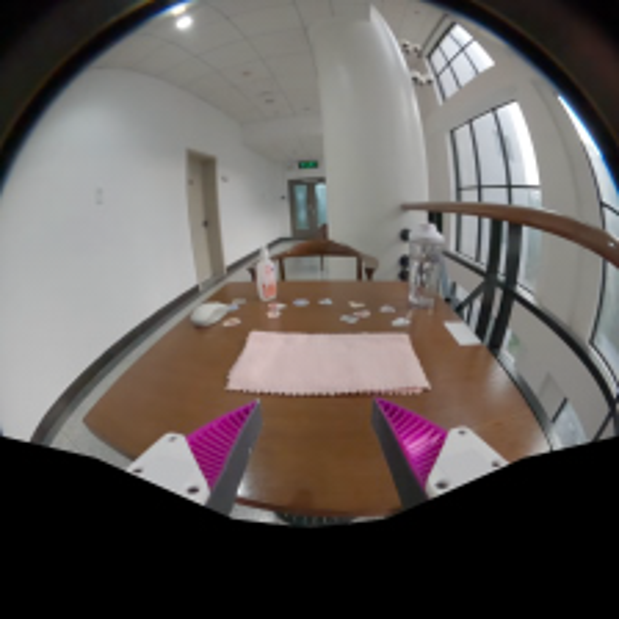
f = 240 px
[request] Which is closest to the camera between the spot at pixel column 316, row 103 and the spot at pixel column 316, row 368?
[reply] The spot at pixel column 316, row 368
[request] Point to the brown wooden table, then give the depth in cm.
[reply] column 167, row 393, 31.2 cm
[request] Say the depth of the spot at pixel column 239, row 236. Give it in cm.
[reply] 456.0 cm
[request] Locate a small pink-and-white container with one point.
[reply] column 269, row 280
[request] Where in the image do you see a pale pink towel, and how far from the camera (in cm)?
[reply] column 327, row 363, 38.4 cm
